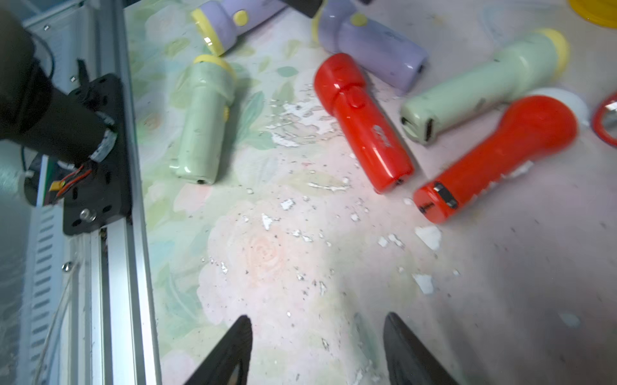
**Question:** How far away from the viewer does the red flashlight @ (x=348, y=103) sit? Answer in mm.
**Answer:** It's roughly 183 mm from the lens.

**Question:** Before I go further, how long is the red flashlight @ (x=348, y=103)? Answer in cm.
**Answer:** Approximately 11.8 cm.

